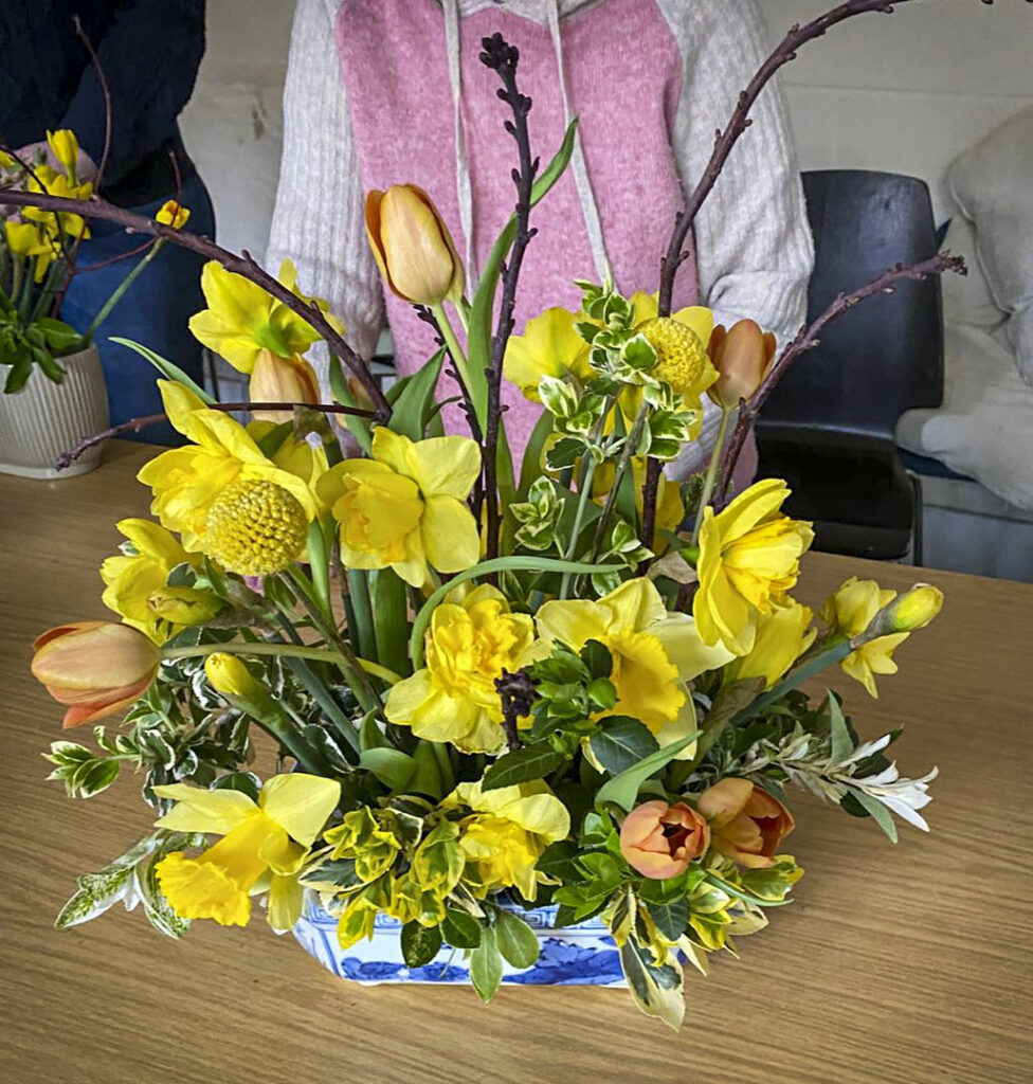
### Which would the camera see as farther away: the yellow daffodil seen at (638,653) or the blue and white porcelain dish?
The blue and white porcelain dish

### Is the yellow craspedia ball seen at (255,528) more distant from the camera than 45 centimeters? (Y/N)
Y

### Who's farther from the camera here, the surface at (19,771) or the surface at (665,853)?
The surface at (19,771)

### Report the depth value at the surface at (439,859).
Roughly 95.5 centimeters

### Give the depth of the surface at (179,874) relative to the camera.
Roughly 92.5 centimeters

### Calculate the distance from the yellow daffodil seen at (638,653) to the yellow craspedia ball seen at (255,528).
Roughly 19.9 centimeters

